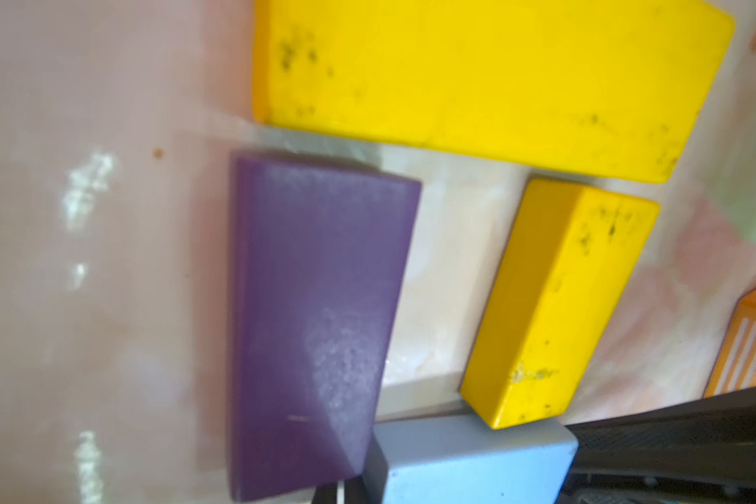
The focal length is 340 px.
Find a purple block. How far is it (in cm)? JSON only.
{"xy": [324, 217], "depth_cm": 5.0}
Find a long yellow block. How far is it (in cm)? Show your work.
Location: (578, 236)
Edges: (517, 424), (596, 188)
Size in the image = sqrt((596 - 517)^2 + (424 - 188)^2) = 249 px
Physical size: about 5.8 cm
Distance from the camera = focal length * physical size / size in the image = 340 * 5.8 / 249 = 7.9 cm
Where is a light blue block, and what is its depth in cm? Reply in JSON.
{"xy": [455, 477], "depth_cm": 8.6}
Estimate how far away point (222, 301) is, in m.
0.064
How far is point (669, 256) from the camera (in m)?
0.116
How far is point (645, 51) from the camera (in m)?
0.059
